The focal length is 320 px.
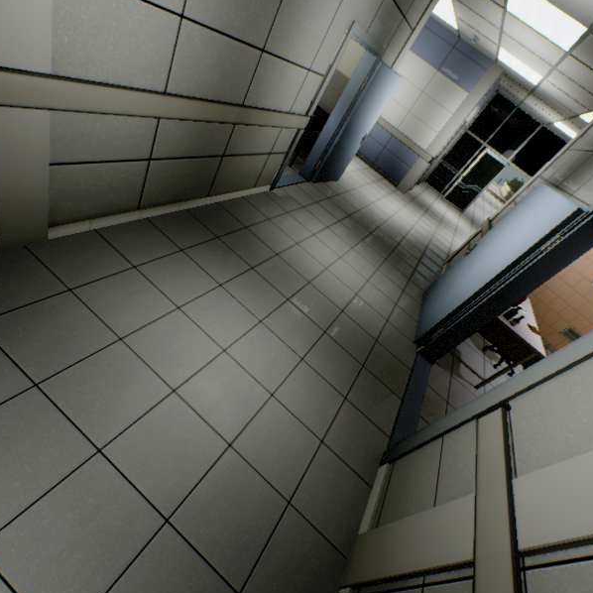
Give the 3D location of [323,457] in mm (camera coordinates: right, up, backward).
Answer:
(198, -1155, -2266)

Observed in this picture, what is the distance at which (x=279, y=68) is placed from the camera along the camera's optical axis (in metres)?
3.08

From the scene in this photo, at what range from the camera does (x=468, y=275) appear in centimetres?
377

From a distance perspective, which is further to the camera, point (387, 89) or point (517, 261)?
point (387, 89)

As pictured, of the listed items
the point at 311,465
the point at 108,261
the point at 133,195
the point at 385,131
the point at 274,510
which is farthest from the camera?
the point at 385,131

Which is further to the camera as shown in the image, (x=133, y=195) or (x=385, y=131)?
(x=385, y=131)

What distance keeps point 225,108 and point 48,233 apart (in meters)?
1.74

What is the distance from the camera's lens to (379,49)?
4.35m

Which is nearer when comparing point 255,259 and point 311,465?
point 311,465

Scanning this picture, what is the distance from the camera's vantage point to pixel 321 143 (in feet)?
17.6

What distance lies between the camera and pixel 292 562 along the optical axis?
1748 millimetres

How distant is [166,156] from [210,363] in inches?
70.8

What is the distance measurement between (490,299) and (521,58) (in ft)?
16.9

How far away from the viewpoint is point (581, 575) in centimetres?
92

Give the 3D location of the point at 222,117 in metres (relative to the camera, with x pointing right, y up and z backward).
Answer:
(-0.66, 1.60, -2.86)

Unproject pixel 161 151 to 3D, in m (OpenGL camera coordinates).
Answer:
(-1.11, 1.20, -2.65)

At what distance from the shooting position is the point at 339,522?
202 cm

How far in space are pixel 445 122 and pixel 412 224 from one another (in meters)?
2.92

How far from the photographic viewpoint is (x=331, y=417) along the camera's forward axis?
253cm

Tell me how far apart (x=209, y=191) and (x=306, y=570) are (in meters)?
3.44

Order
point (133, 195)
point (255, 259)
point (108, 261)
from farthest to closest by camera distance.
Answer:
point (255, 259) > point (133, 195) > point (108, 261)

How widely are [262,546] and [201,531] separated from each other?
0.35m

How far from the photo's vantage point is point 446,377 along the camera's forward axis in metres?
3.73
